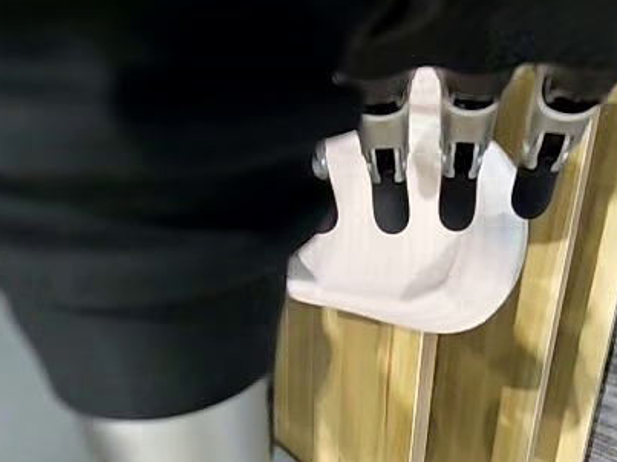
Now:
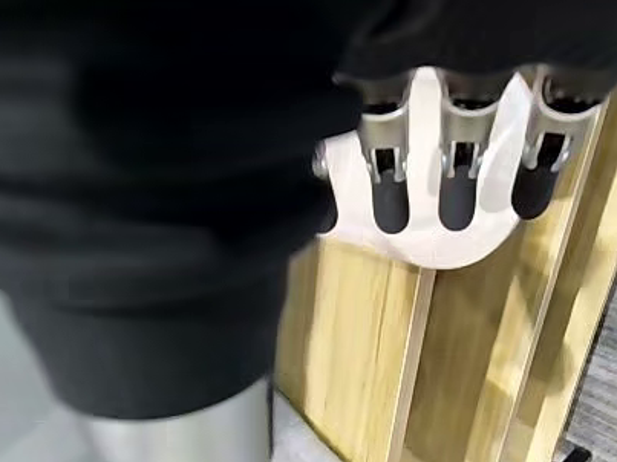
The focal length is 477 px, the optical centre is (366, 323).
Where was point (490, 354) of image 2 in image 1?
[500, 398]
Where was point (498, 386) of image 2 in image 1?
[511, 427]
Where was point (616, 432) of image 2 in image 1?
out of view
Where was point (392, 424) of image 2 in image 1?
out of view
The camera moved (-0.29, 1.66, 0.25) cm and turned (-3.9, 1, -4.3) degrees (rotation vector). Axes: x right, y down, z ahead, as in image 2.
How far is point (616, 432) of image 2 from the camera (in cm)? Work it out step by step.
In image 1: out of view, so can't triangulate
Estimated depth ≈ 62.2 cm
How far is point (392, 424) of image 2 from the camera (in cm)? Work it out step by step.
In image 1: out of view, so can't triangulate
Estimated depth ≈ 27.4 cm
